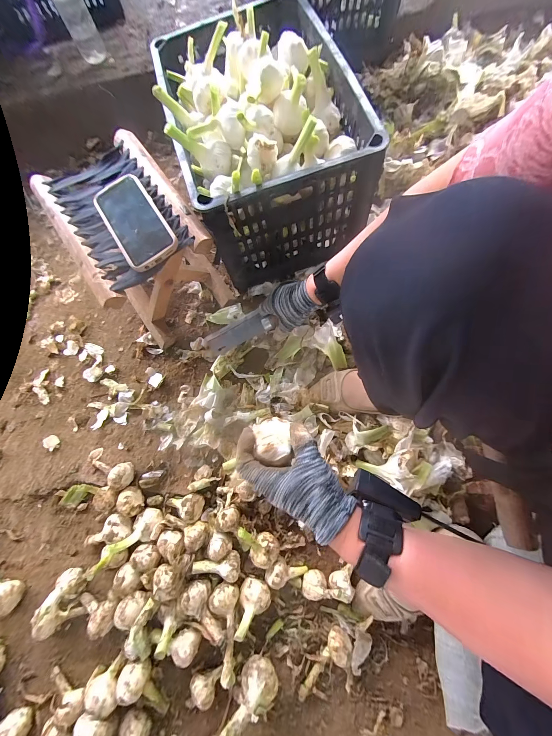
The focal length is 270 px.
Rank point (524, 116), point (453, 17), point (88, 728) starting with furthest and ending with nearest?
point (453, 17) → point (88, 728) → point (524, 116)

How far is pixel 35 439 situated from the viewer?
1.817 ft

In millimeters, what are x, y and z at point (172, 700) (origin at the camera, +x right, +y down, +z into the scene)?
(-169, 544, 446)

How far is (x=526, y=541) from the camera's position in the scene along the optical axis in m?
0.348

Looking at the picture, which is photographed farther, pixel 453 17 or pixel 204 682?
pixel 453 17

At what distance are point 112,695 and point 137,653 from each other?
0.257 feet

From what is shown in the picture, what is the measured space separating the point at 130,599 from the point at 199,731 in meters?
0.246

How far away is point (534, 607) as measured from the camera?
0.624 feet

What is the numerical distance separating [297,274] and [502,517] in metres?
0.536

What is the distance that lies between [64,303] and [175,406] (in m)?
0.381

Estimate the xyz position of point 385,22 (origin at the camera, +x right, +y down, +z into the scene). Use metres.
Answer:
(0.260, -0.823, 0.649)

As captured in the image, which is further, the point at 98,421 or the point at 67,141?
the point at 67,141

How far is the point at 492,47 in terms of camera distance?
2.170 ft

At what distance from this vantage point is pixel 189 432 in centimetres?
52.8

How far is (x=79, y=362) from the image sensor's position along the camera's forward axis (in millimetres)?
596

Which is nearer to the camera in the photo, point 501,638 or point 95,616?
point 501,638

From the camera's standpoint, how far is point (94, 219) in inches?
17.14

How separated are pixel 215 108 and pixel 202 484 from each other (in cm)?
60.5

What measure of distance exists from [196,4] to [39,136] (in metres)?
0.558

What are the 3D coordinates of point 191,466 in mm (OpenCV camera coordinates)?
(-156, 182, 503)

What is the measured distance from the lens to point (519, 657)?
0.189 meters

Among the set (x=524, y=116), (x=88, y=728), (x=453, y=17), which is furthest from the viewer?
(x=453, y=17)

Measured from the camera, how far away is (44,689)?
45.4cm
